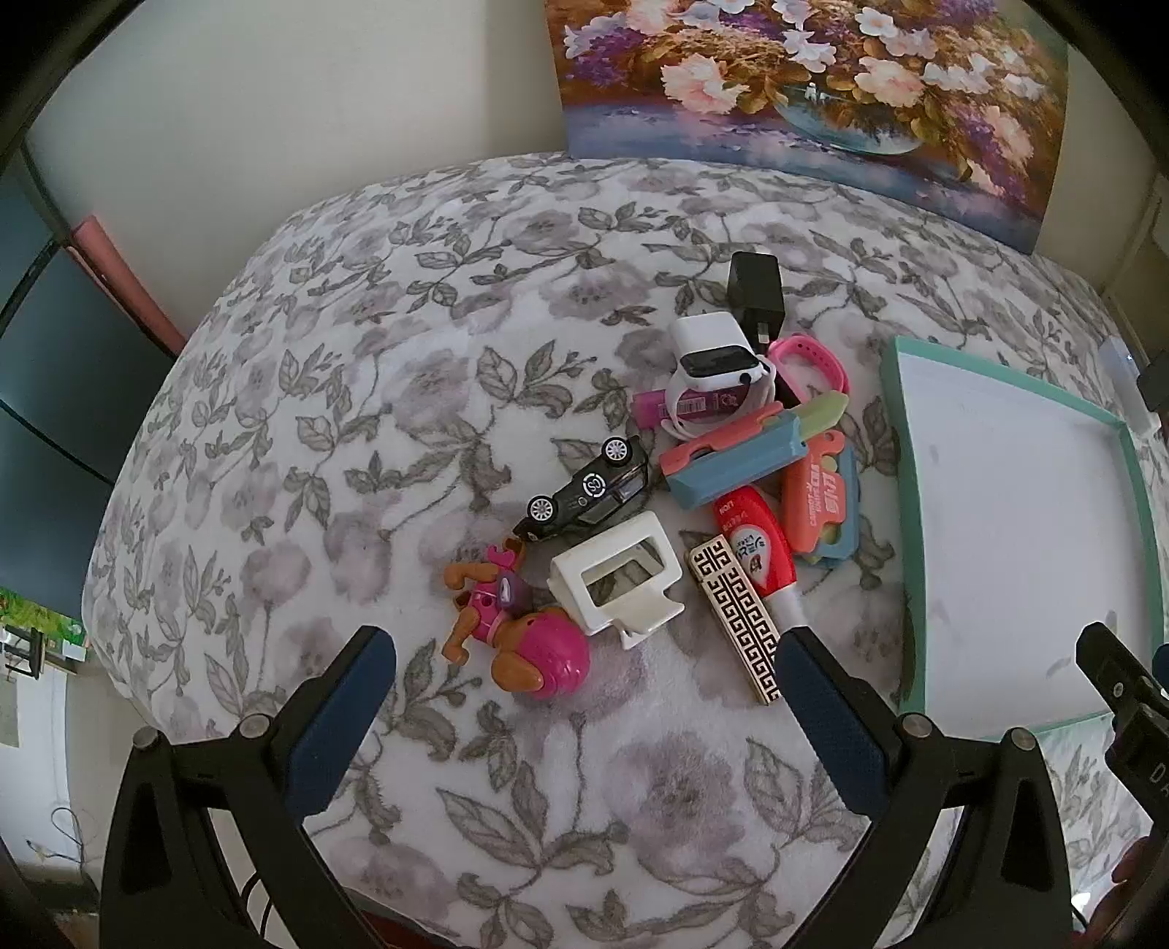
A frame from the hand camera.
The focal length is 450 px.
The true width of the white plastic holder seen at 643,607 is 5.4cm.
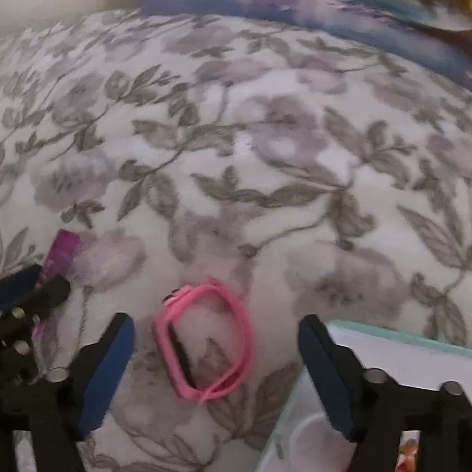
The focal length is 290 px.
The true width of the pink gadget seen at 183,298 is 4.8cm.
